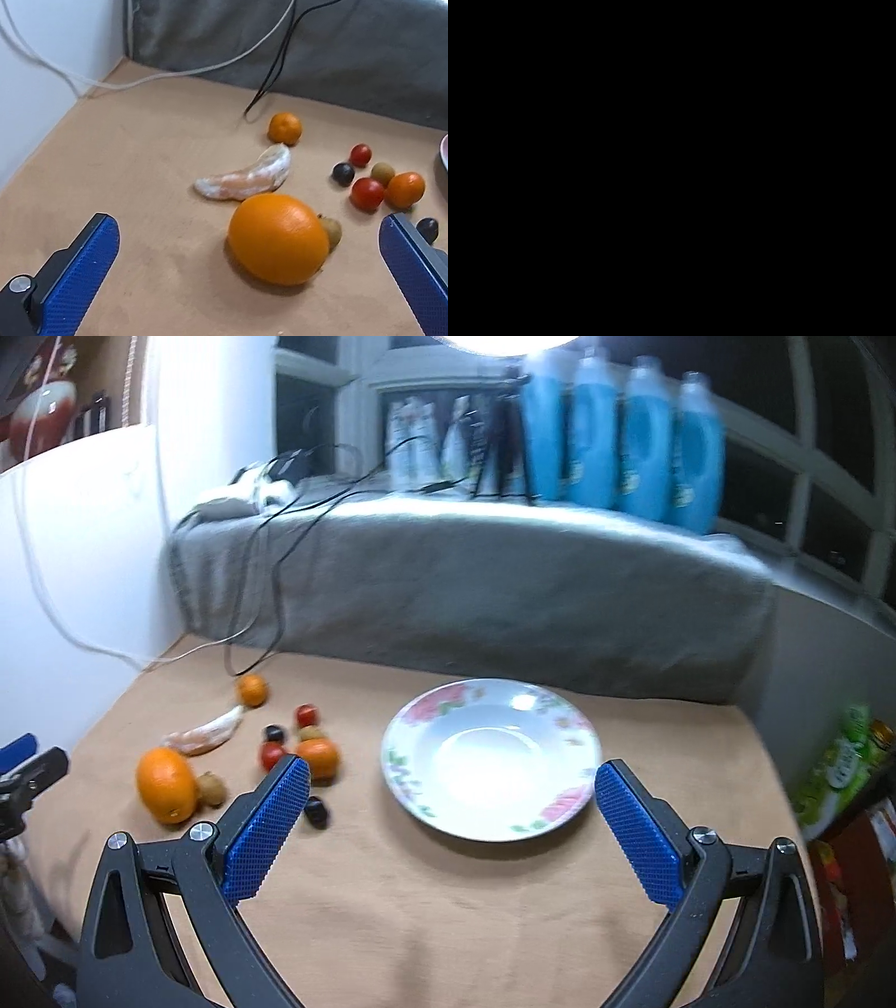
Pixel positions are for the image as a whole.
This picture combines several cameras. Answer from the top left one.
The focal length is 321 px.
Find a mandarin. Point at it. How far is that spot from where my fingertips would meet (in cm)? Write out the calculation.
Where the fingertips would meet: pixel (248, 207), depth ~ 13.1 cm
Mandarin: pixel (285, 128), depth ~ 34.6 cm
Ahead = object depth - fingertip depth = 34.6 - 13.1 = 21.5 cm
Right of the fingertips ~ 3.9 cm
Down from the fingertips ~ -2.9 cm
Distance = sqrt(ahead**2 + right**2 + down**2) = sqrt(21.5**2 + 3.9**2 + (-2.9)**2) = 22.0 cm
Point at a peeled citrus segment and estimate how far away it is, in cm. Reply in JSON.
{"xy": [248, 177], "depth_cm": 27.7}
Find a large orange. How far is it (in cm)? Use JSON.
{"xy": [278, 238], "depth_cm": 19.3}
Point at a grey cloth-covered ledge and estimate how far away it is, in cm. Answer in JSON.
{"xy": [360, 39], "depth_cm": 38.5}
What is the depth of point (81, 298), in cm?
7.6
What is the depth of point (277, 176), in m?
0.29
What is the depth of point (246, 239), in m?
0.20
